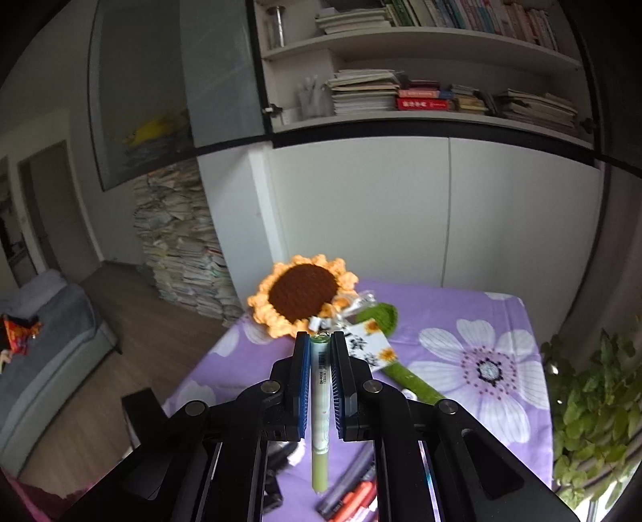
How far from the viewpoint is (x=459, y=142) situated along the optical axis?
469mm

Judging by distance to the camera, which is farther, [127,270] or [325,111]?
[127,270]

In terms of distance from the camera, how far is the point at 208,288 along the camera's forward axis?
1.196m

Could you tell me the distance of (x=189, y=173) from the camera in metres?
0.843

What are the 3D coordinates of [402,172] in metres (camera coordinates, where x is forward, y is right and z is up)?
(0.568, 0.212, 0.260)

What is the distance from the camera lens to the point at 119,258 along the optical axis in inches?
89.84

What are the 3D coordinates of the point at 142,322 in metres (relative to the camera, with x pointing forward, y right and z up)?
(1.345, -1.196, -0.324)

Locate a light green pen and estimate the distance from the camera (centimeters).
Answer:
(319,402), 11.5 centimeters

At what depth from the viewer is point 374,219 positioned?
66.8 cm

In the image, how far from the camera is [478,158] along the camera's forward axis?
1.530 ft

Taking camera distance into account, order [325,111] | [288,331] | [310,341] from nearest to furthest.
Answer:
[310,341]
[288,331]
[325,111]

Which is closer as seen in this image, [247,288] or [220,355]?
[220,355]

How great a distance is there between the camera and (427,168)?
53.6 centimetres

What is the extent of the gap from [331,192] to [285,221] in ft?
0.625

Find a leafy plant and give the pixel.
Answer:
(593, 402)

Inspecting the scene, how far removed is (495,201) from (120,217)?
9.207 ft

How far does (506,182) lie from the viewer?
46.2 cm

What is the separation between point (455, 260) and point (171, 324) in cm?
150.4

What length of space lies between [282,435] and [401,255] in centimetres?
68.5
